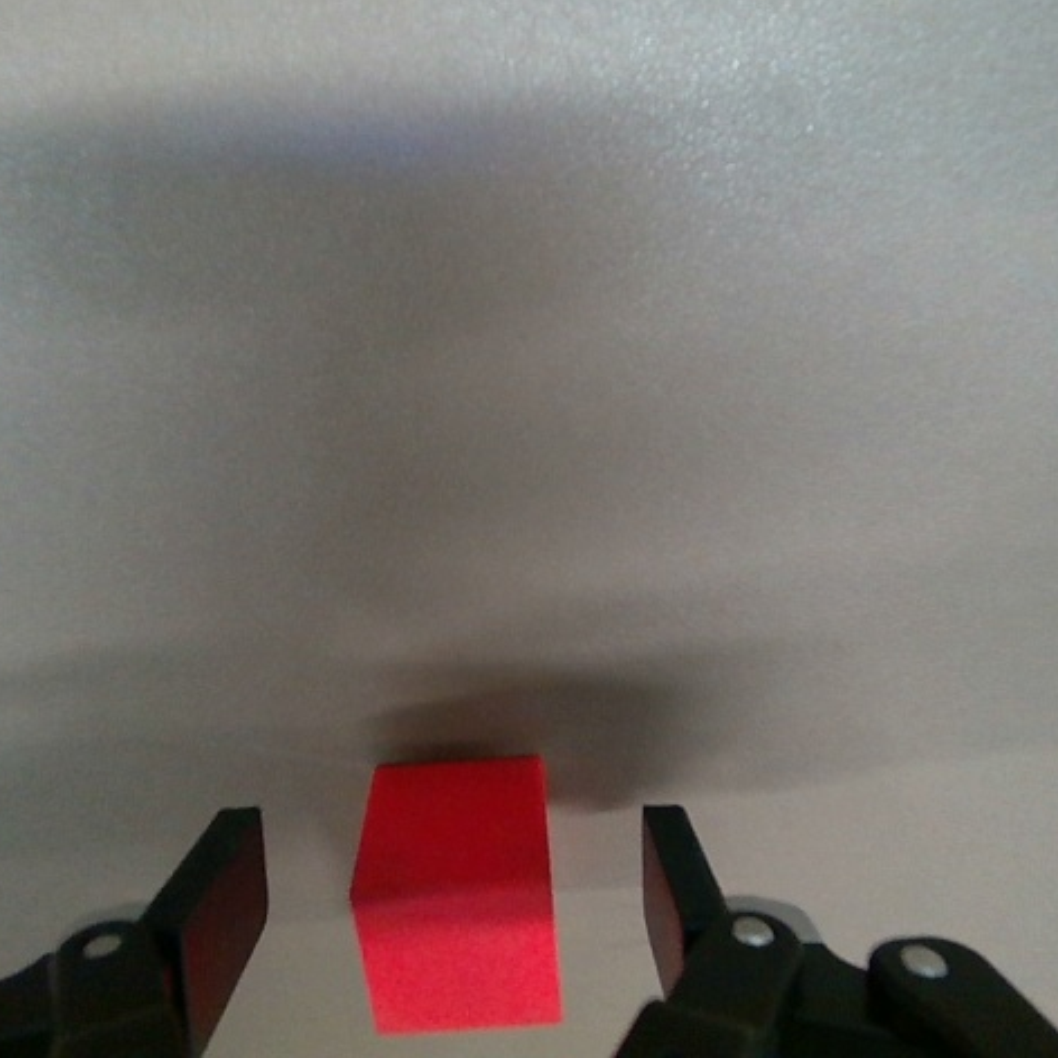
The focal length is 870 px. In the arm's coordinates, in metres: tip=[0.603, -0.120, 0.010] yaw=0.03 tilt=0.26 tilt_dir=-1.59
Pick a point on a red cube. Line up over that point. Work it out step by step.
Red cube: pixel (453, 922)
Spot straight below the gripper: (452, 839)
Offset right in the image ≈ 0.001 m
Offset up in the image ≈ -0.004 m
Image right, in the arm's axes = (cos(yaw), sin(yaw)) = (cos(0.03), sin(0.03)) = (1.000, 0.030)
Image up, in the arm's axes = (-sin(yaw), cos(yaw)) = (-0.030, 1.000)
Move = offset right * image right + offset up * image up = 0.001 * (1.000, 0.030) + (-0.004) * (-0.030, 1.000) = (0.001, -0.004) m
New position = tip + move = (0.603, -0.120) + (0.001, -0.004) = (0.604, -0.124) m
Length of the move = sqrt(0.001^2 + (-0.004)^2) = 0.004 m
Lined up before the move (within 0.02 m)? 0.004 < 0.02, so yes
